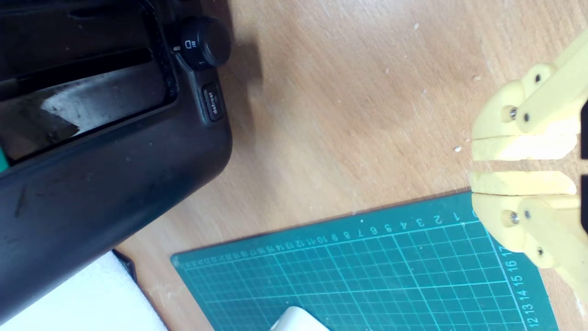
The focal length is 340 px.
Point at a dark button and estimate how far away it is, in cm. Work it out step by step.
Pixel: (211, 90)
Edges: (209, 83), (219, 119)
Span in the image = √((219 - 209)² + (119 - 83)²) = 37 px
Actual span ≈ 3.0 cm
Depth = focal length × actual span / span in the image = 340 × 3.0 / 37 = 27.6 cm
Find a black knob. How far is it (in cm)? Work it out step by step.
Pixel: (205, 42)
Edges: (180, 43), (230, 43)
Span in the image = 230 - 180 = 50 px
Actual span ≈ 3.7 cm
Depth = focal length × actual span / span in the image = 340 × 3.7 / 50 = 25.2 cm
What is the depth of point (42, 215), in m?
0.181
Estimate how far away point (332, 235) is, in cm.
34.7
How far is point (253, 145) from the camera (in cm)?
35.1
